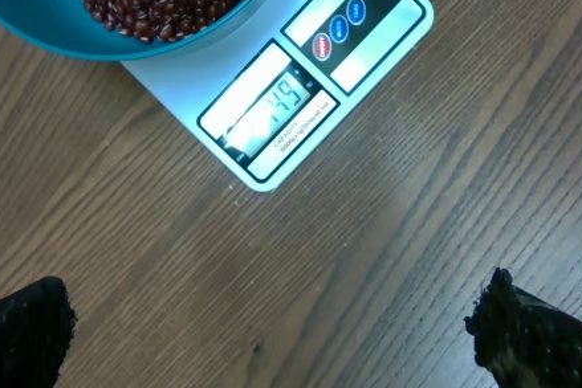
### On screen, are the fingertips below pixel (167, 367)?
No

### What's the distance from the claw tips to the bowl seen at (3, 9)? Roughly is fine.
18cm

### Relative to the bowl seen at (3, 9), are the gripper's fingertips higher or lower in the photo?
Lower

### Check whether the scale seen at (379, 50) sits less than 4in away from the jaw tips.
No

